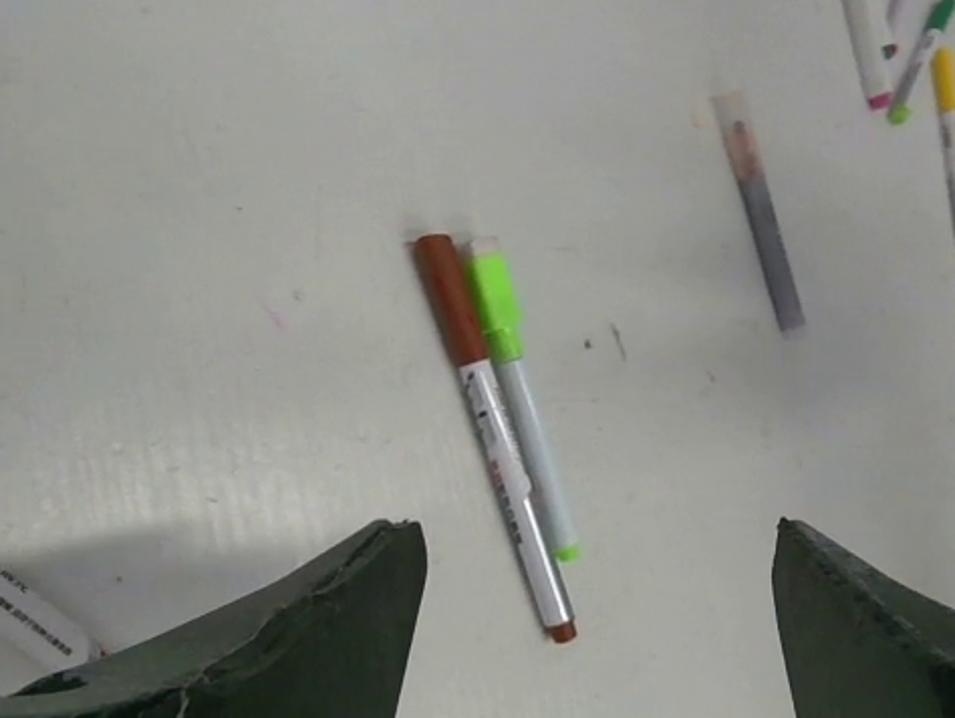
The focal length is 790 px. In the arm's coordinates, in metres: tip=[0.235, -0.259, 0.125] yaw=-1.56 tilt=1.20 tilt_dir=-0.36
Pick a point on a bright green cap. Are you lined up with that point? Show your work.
Bright green cap: at (494, 299)
Going straight down, the gripper lands at: (340, 551)
Offset right in the image ≈ 0.040 m
Offset up in the image ≈ 0.083 m
Image right, in the arm's axes = (cos(yaw), sin(yaw)) = (cos(-1.56), sin(-1.56)) = (0.011, -1.000)
Image up, in the arm's axes = (-sin(yaw), cos(yaw)) = (1.000, 0.011)
Move = offset right * image right + offset up * image up = 0.040 * (0.011, -1.000) + 0.083 * (1.000, 0.011) = (0.083, -0.039) m
Target = tip + move = (0.235, -0.259) + (0.083, -0.039) = (0.318, -0.298) m
Distance to move = sqrt(0.083^2 + (-0.039)^2) = 0.092 m
Lined up (within 0.02 m)? 0.092 >= 0.02, so no
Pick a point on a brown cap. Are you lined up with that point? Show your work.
Brown cap: at (446, 297)
Going straight down, the gripper lands at: (340, 551)
Offset right in the image ≈ 0.024 m
Offset up in the image ≈ 0.080 m
Image right, in the arm's axes = (cos(yaw), sin(yaw)) = (cos(-1.56), sin(-1.56)) = (0.011, -1.000)
Image up, in the arm's axes = (-sin(yaw), cos(yaw)) = (1.000, 0.011)
Move = offset right * image right + offset up * image up = 0.024 * (0.011, -1.000) + 0.080 * (1.000, 0.011) = (0.080, -0.023) m
Target = tip + move = (0.235, -0.259) + (0.080, -0.023) = (0.315, -0.282) m
Distance to move = sqrt(0.080^2 + (-0.023)^2) = 0.083 m
Lined up (within 0.02 m)? 0.083 >= 0.02, so no
